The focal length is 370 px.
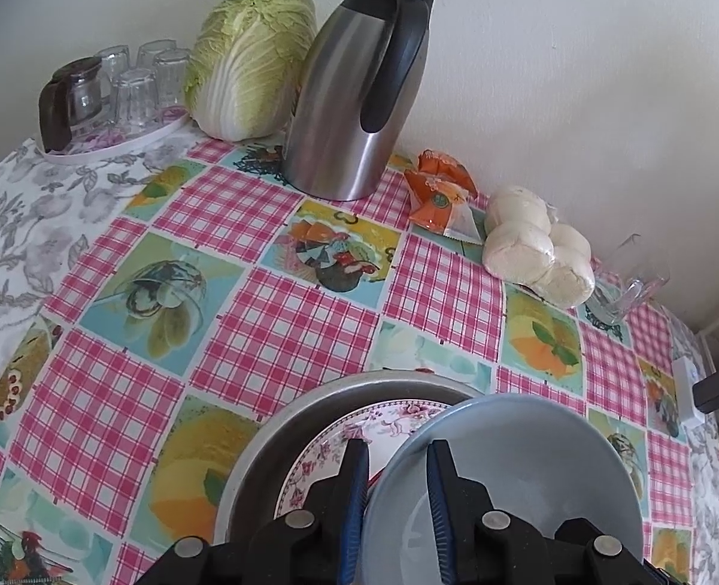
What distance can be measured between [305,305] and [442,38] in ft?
1.322

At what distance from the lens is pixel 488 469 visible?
0.133 m

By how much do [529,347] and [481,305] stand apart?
0.226 feet

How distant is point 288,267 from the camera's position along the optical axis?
13.09 inches

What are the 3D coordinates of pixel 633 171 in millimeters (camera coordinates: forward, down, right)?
(442, -214, 420)

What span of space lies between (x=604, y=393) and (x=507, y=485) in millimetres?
310

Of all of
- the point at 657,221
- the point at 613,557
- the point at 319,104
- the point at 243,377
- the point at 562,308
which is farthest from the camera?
the point at 657,221

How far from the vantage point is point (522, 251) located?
36.5 centimetres

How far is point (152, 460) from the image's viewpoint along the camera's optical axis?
0.664 feet

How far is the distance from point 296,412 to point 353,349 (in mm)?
108

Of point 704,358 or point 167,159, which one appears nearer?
point 167,159

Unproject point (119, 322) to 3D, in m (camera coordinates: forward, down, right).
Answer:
(0.255, 0.016, -0.198)

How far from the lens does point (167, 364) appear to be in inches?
9.76

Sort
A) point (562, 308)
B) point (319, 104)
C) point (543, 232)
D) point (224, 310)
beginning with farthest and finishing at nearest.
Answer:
point (562, 308), point (543, 232), point (319, 104), point (224, 310)

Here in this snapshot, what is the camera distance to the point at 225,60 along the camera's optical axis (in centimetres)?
32.2

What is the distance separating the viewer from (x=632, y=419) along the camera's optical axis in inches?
13.26

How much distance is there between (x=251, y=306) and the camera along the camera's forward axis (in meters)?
0.299

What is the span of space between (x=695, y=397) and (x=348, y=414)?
532 millimetres

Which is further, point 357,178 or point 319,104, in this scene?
point 357,178

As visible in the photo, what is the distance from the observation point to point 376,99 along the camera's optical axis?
0.916 feet

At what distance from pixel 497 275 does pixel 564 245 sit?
93 mm

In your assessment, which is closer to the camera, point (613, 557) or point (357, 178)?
point (613, 557)

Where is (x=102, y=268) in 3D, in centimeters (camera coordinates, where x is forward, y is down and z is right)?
(28.0, -3.2, -23.8)
